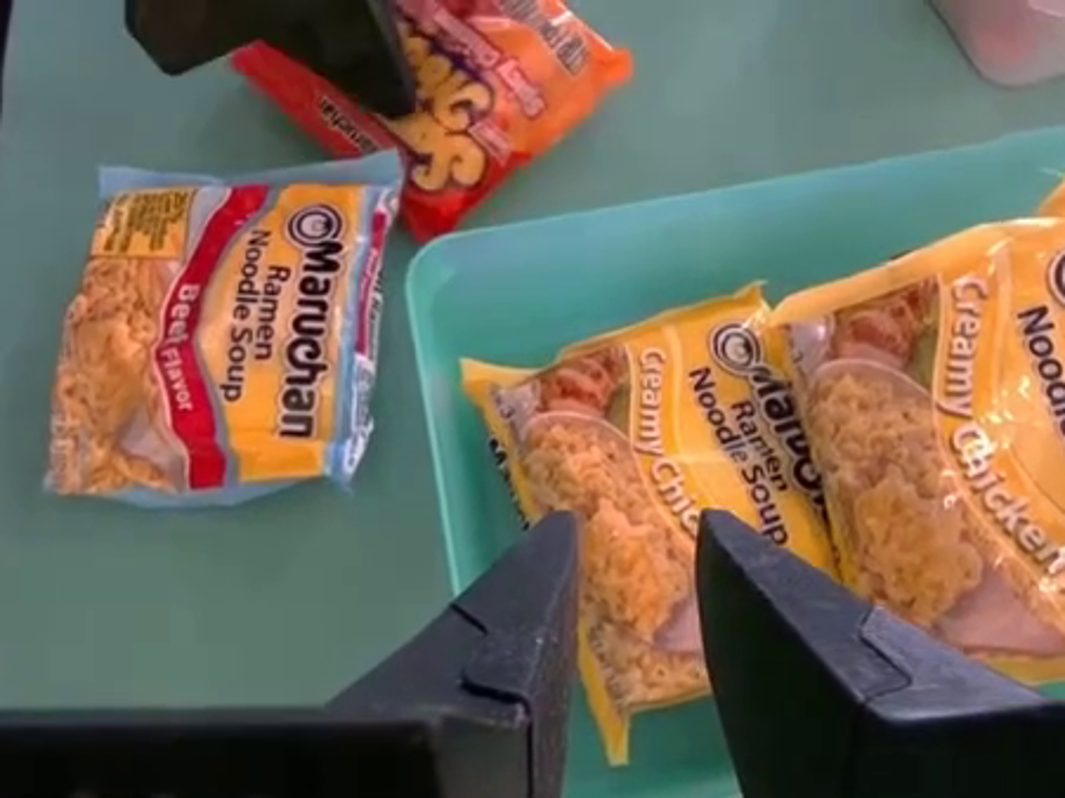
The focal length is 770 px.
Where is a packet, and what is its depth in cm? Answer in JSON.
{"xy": [216, 369], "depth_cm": 27.9}
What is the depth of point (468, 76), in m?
0.318
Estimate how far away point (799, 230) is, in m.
0.288
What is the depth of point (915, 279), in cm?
24.8
